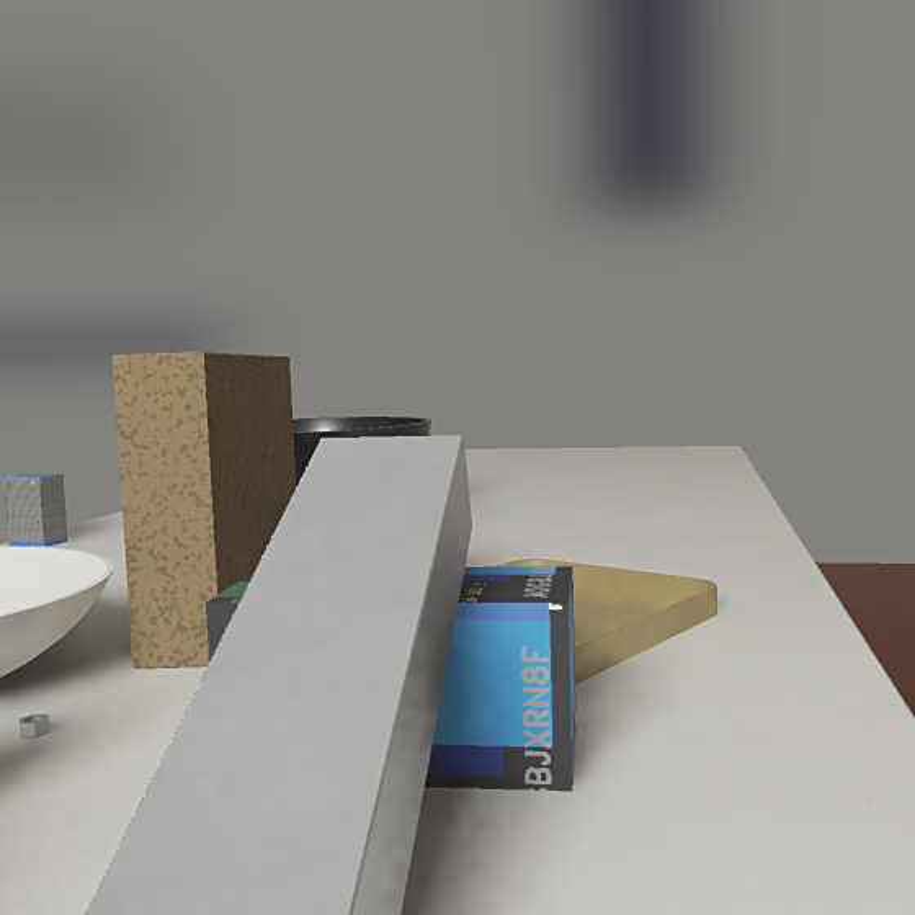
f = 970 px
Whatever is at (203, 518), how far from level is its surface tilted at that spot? 89 deg
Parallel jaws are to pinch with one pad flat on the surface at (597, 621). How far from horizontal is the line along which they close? 90 deg
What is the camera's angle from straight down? 85 deg
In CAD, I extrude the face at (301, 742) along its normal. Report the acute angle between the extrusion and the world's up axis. 24 deg
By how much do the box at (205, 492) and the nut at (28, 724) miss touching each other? 0.065m
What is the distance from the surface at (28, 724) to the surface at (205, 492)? 0.112m
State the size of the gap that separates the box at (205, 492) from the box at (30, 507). 0.185m
